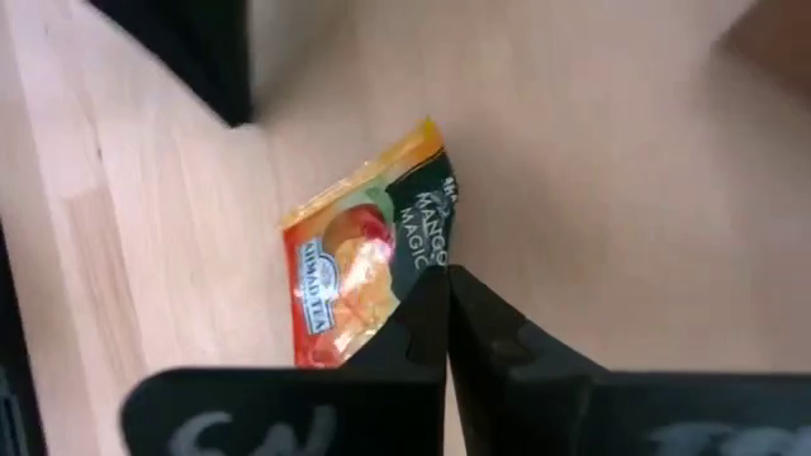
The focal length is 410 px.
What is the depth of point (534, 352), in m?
0.064
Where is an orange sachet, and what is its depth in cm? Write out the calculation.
Position in the image: (361, 259)
Edge pixels: (291, 306), (457, 190)
Size in pixels = sqrt((457 - 291)^2 + (306 - 190)^2) = 203 px
Actual size: about 6.8 cm
Distance = focal length * actual size / size in pixels = 410 * 6.8 / 203 = 13.7 cm
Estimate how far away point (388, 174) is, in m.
0.132
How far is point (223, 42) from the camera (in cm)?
12.7
